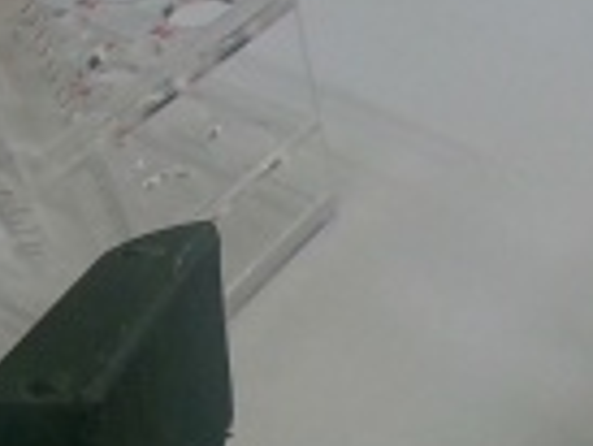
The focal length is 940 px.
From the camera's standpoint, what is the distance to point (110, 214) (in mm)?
215

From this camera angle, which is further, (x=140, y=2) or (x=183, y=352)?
(x=140, y=2)

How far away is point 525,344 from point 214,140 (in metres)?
0.107

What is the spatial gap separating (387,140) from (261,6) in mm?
85

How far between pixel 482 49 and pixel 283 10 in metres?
0.116

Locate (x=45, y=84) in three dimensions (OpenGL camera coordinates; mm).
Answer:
(-47, 26, -193)

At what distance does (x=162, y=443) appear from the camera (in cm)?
8.3

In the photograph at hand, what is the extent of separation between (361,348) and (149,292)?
0.514 feet

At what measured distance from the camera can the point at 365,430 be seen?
0.221m

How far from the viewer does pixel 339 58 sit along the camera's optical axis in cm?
33.0

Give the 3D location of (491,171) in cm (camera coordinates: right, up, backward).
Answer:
(5.9, 1.6, -27.8)

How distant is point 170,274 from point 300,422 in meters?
0.144

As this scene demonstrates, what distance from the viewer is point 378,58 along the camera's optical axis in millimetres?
327

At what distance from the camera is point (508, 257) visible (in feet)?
0.827

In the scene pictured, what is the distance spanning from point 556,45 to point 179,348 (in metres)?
0.260

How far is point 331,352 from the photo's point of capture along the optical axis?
0.240m

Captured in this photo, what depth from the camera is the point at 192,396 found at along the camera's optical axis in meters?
0.091

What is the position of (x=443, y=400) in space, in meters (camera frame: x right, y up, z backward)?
(0.036, -0.043, -0.223)

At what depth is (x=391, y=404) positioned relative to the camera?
0.225 m
